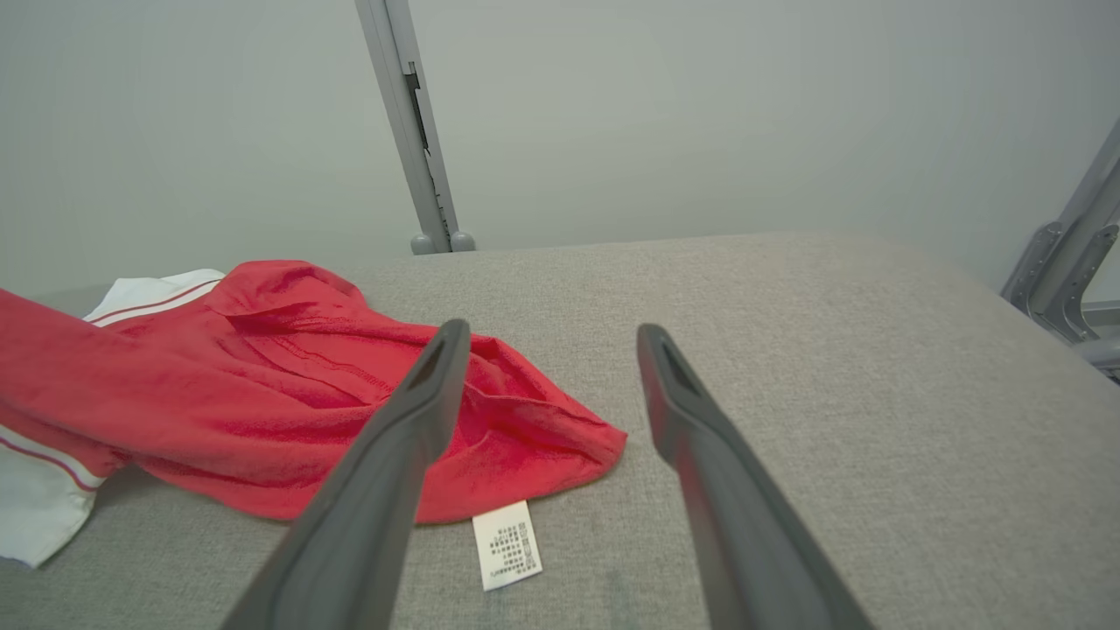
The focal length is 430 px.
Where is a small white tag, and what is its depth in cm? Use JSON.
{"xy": [503, 535], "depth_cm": 18.7}
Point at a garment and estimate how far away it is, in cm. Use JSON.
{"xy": [220, 383], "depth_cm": 22.0}
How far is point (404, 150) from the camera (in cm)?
64.5
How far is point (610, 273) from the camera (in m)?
0.36
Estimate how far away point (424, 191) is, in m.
0.68
